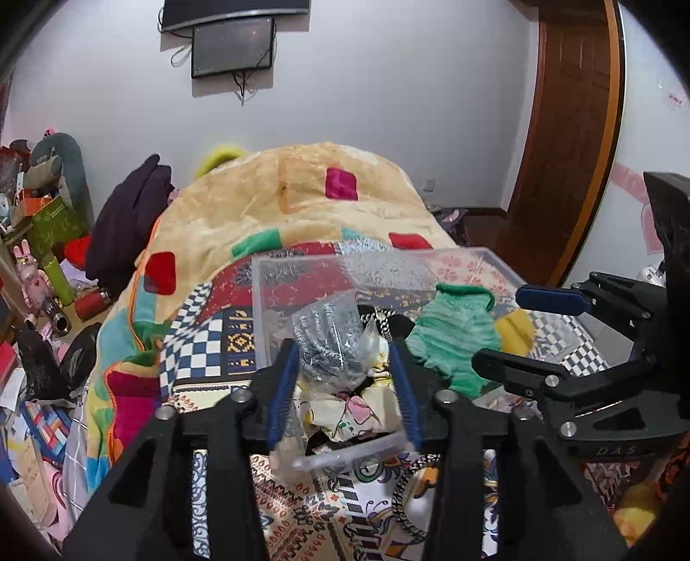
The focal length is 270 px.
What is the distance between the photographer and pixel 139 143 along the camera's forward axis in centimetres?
93.0

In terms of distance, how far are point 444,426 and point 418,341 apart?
113 millimetres

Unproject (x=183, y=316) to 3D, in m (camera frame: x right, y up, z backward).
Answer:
(-0.208, -0.049, -0.292)

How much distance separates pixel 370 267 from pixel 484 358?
143mm

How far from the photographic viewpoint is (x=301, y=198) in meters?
0.584

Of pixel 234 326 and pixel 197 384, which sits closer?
pixel 197 384

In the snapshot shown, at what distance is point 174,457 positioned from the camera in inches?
1.95

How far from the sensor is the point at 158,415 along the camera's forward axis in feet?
0.198

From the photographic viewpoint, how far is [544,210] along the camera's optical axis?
5.080ft

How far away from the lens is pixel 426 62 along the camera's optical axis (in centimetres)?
111.3

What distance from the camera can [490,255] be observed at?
10.61 inches

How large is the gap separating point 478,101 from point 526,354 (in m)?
1.888

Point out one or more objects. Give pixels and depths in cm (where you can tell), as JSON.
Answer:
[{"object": "patchwork bedspread", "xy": [207, 341], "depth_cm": 22.3}, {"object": "clear plastic bin", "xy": [259, 311]}, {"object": "yellow blanket", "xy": [302, 194], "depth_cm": 58.5}, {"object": "bagged grey knit", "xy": [332, 341], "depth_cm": 15.7}]

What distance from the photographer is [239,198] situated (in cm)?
55.5

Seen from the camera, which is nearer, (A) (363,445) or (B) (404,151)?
(A) (363,445)

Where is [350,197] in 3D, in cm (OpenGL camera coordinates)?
(1.2, 19.7, -62.4)

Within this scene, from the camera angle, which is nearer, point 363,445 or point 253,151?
point 363,445

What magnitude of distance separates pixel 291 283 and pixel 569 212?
6.579 feet
